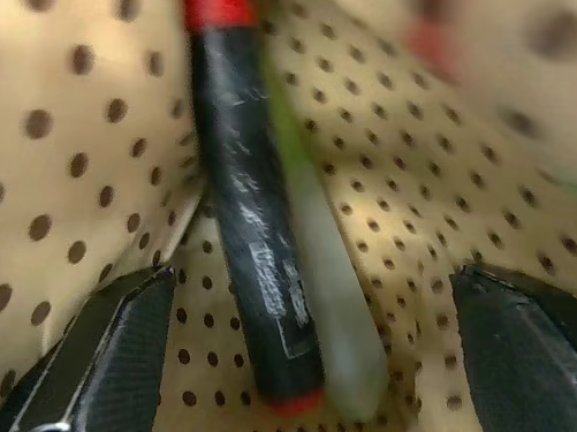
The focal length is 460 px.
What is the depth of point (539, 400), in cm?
6.9
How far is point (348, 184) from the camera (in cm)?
13.4
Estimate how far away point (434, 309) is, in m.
0.120
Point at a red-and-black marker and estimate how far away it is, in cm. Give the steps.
Position in the image: (238, 152)
Edges: (211, 192), (282, 179)
Size in the image = sqrt((282 - 211)^2 + (192 - 179)^2) = 72 px
True size: about 1.8 cm
Distance = focal length * true size / size in the image = 460 * 1.8 / 72 = 11.5 cm
